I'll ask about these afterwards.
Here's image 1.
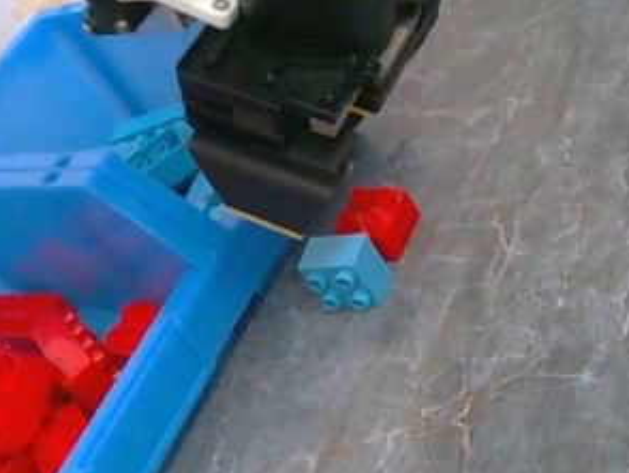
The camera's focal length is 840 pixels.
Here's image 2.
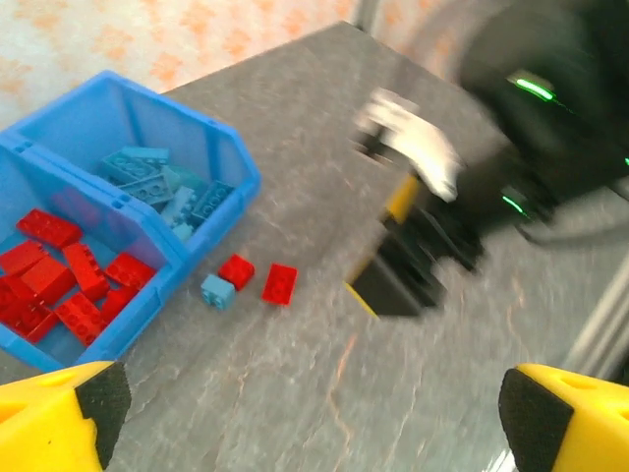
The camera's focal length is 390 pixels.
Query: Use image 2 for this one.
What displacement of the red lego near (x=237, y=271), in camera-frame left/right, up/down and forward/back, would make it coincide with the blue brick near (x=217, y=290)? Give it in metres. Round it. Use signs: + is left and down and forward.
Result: +0.02, +0.02, -0.03
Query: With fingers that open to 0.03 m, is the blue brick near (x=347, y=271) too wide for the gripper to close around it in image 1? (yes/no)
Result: yes
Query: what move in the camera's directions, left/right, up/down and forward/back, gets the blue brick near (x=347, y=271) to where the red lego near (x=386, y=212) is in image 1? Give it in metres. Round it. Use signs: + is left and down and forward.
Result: -0.02, -0.03, +0.03
